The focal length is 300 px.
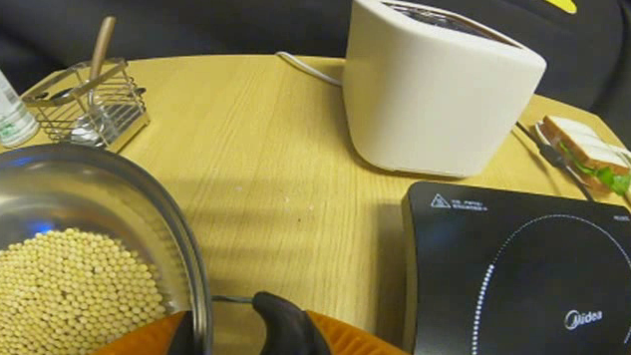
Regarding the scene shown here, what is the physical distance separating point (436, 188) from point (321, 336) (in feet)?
0.476

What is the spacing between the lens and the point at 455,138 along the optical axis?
21.7 centimetres

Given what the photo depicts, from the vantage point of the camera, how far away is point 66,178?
0.149m

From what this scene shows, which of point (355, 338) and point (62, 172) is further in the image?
point (62, 172)

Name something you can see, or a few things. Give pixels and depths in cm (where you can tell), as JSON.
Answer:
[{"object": "black induction cooktop", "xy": [527, 287]}, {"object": "steel pot", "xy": [3, 231], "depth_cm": 13.0}]

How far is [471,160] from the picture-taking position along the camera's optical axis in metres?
0.237

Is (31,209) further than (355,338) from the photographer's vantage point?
Yes

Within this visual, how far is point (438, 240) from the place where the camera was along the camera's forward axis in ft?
0.569

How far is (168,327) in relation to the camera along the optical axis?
0.099 meters

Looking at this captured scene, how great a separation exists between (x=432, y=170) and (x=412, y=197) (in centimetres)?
7.3

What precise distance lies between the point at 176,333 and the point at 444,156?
235 millimetres

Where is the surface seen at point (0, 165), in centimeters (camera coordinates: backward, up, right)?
(-12.3, 2.3, -22.1)

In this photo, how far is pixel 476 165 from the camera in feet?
0.799

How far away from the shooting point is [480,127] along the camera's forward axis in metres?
0.202

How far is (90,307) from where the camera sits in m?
0.130

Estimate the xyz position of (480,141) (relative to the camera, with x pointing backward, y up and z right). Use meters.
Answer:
(-0.216, 0.039, 0.141)

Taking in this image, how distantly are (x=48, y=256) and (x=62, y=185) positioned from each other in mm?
62

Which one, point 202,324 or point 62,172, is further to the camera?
point 62,172
